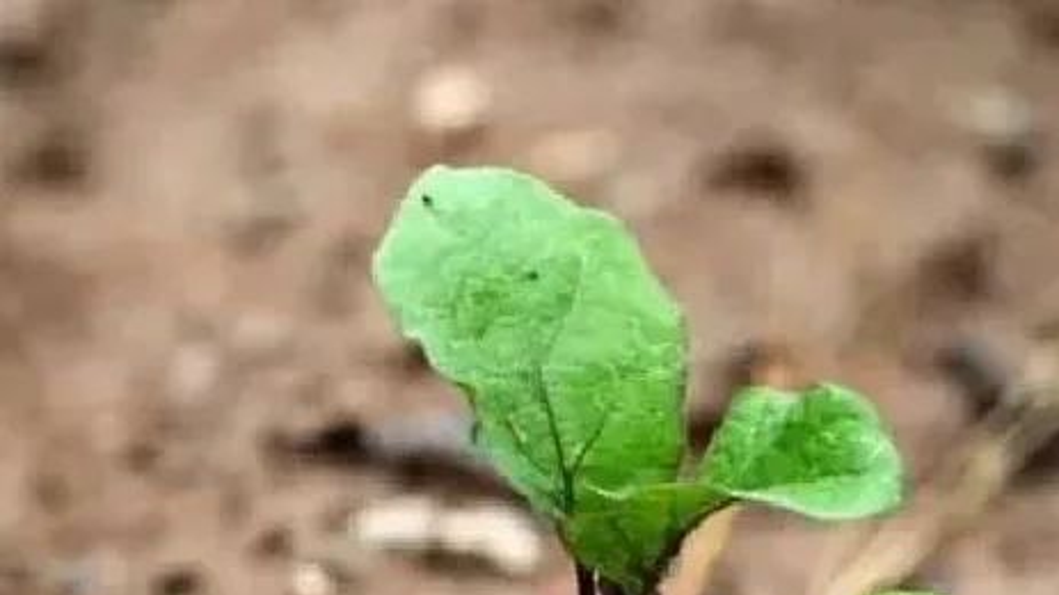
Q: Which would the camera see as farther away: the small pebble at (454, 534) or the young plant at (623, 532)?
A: The small pebble
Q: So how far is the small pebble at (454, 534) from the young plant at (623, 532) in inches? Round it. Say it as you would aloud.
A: Five inches
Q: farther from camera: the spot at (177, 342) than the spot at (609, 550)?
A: Yep
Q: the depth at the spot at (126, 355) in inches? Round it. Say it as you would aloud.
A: Twenty-two inches
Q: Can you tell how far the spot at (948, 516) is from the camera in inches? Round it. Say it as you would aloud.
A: Twenty inches
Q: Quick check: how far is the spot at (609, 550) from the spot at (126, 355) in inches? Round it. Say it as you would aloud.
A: Eight inches
